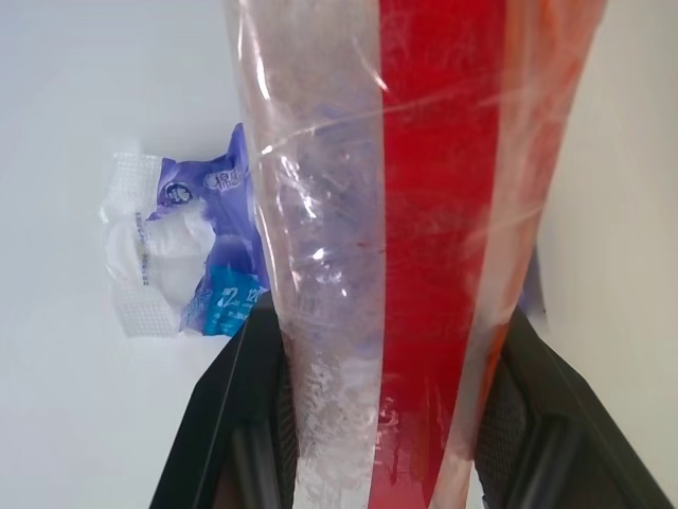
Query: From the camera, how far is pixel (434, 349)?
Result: About 6.2 centimeters.
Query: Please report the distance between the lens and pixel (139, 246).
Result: I'd estimate 53.5 centimeters.
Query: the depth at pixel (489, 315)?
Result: It's 6.3 centimeters away.
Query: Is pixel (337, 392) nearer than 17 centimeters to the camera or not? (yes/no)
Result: Yes.
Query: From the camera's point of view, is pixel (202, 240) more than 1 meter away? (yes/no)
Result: No.
